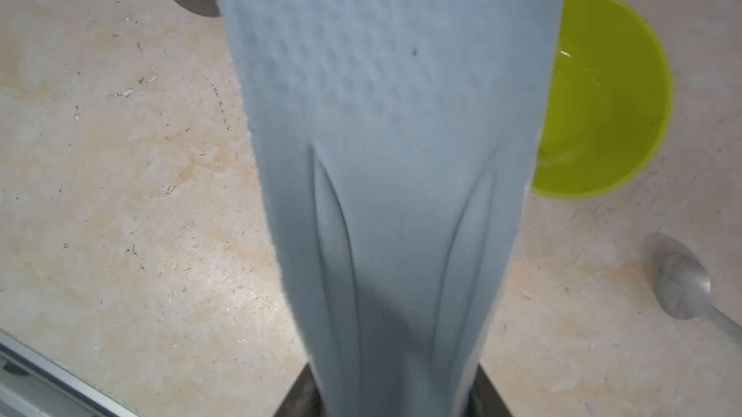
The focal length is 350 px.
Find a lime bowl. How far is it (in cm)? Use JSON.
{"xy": [604, 93], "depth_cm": 23.0}
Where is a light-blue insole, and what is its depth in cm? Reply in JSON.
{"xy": [386, 50], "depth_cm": 5.6}
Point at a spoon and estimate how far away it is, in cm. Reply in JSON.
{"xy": [680, 284], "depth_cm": 22.3}
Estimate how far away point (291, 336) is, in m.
0.251
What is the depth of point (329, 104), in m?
0.058
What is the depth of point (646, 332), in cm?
23.8
